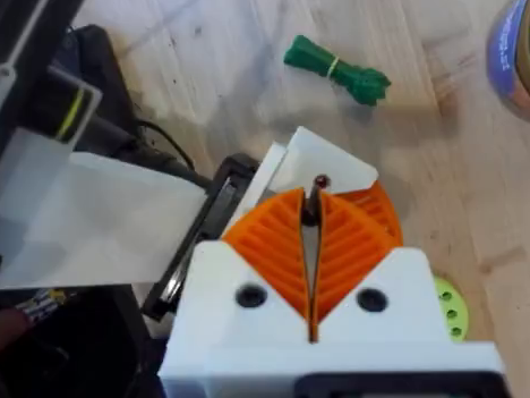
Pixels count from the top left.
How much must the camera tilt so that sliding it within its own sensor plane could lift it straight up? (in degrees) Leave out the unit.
77
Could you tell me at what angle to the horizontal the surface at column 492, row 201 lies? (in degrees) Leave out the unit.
0
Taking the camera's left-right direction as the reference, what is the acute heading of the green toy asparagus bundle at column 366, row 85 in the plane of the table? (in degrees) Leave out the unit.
28
